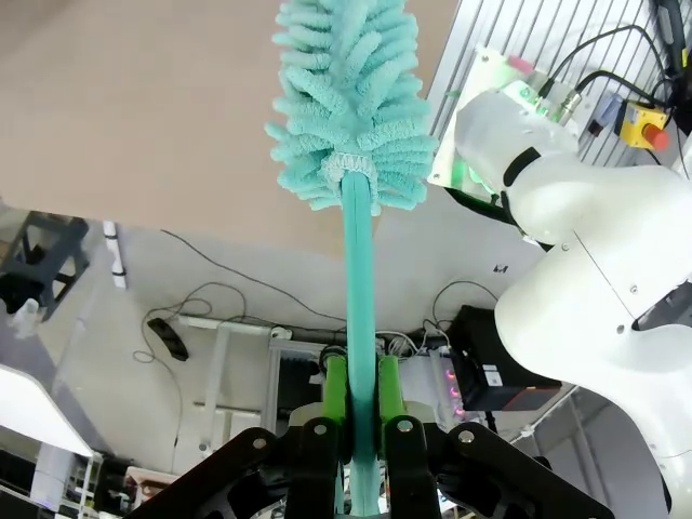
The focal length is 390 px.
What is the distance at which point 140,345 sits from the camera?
206.4 centimetres

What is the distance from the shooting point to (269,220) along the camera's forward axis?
513mm

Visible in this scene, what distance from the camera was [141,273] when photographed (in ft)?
5.560

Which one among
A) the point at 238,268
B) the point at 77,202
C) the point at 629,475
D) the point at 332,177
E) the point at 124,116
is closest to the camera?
the point at 332,177

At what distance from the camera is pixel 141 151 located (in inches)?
16.81

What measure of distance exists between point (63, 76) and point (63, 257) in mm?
1351

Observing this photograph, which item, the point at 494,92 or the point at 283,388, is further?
the point at 283,388

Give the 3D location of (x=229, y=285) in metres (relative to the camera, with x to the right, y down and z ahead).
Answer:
(-0.569, 0.091, 1.774)

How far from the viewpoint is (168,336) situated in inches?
77.49

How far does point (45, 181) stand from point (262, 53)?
36.3 cm

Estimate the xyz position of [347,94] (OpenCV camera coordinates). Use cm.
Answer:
(-0.1, -6.1, 13.1)

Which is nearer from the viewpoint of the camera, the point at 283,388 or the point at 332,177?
the point at 332,177

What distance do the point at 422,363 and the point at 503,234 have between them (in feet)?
2.810

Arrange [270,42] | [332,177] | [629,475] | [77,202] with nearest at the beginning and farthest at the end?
[332,177] < [270,42] < [77,202] < [629,475]

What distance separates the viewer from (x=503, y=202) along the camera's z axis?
463mm

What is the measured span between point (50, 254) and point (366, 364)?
5.625 ft

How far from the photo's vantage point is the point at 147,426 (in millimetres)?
2829

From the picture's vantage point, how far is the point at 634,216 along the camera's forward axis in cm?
26.6

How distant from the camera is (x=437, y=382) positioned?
79.19 inches

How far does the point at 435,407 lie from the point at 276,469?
6.486ft

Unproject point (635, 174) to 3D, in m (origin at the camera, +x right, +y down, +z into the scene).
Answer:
(0.248, -0.080, 0.274)

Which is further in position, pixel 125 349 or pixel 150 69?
pixel 125 349

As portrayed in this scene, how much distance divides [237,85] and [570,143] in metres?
0.461
